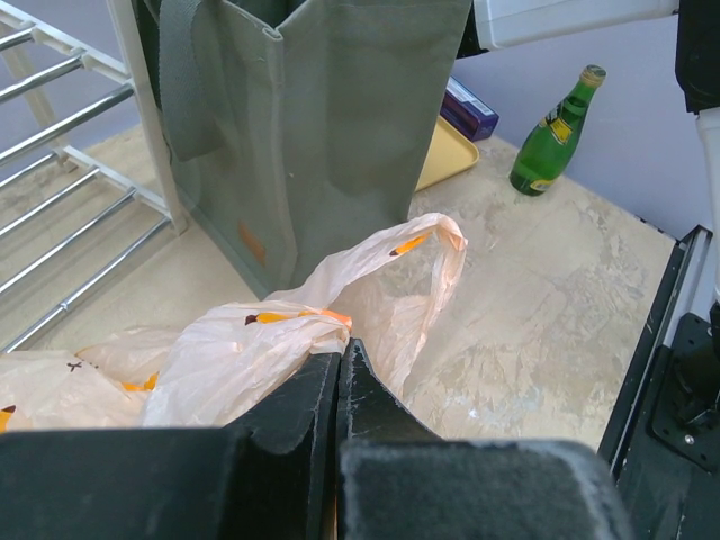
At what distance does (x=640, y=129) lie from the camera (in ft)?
2.11

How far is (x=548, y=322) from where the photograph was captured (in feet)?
1.73

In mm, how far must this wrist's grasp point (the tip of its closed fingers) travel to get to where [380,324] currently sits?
239

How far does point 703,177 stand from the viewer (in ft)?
2.06

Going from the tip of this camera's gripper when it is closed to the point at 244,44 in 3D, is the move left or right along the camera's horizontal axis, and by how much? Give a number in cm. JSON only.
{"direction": "left", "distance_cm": 6.3}

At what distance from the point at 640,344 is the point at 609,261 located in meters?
0.13

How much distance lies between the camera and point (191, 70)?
276mm

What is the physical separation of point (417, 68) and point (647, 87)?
43.2 centimetres

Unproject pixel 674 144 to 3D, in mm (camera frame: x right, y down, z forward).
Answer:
(445, -187, 627)

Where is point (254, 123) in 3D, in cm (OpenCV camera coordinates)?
(-7.7, -10.3, 30.0)

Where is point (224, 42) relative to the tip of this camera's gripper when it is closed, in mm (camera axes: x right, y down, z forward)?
(-79, -165, 116)

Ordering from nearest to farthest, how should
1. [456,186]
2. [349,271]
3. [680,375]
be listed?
1. [349,271]
2. [680,375]
3. [456,186]

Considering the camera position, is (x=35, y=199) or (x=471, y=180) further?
(x=471, y=180)

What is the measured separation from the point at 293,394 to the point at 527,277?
1.705ft

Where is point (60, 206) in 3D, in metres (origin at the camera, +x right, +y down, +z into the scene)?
(-0.357, -0.078, 0.503)

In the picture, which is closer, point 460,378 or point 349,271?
point 349,271

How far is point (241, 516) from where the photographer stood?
0.126 ft

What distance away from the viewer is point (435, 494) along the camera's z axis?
0.03 metres

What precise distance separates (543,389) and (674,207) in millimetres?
420

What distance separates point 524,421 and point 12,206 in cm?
61.0

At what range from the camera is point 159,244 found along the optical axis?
49.6cm

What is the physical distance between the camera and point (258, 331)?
0.14 metres

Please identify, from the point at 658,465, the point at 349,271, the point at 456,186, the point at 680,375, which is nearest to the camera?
the point at 349,271

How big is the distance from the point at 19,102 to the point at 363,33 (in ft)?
1.31

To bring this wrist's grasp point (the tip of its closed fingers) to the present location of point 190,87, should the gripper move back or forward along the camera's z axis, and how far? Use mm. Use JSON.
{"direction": "forward", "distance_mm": 140}

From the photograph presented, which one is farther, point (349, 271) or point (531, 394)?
point (531, 394)

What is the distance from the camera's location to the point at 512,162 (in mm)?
702
